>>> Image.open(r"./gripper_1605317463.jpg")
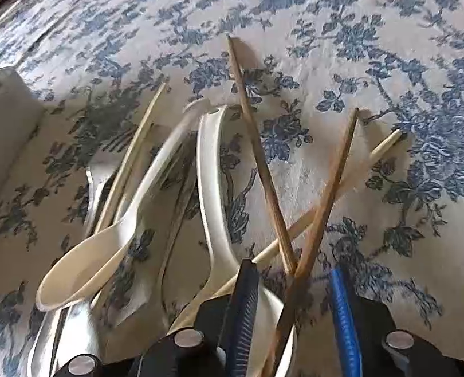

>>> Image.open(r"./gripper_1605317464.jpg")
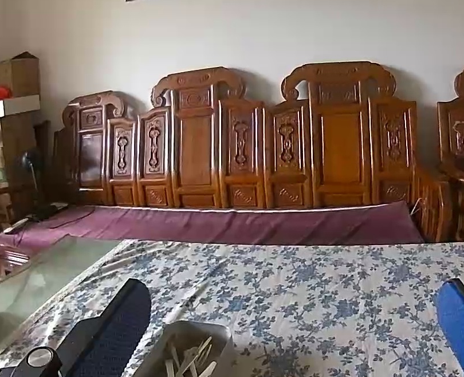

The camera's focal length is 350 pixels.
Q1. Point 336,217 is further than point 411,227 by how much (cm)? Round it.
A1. 20 centimetres

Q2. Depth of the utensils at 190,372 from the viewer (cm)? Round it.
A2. 54 centimetres

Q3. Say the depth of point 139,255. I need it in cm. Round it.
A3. 101 centimetres

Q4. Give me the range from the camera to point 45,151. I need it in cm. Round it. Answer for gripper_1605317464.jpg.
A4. 209 centimetres

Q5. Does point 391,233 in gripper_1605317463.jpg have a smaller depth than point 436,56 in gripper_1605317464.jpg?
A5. yes

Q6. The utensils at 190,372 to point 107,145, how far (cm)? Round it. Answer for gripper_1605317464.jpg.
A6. 165 centimetres

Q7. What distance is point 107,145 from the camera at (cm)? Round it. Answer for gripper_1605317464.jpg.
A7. 195 centimetres

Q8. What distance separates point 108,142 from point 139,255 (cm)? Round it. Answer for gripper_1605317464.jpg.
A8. 113 centimetres

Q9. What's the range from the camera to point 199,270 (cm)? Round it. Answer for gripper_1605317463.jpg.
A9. 16 centimetres

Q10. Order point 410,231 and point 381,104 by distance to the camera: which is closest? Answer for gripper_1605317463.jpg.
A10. point 410,231

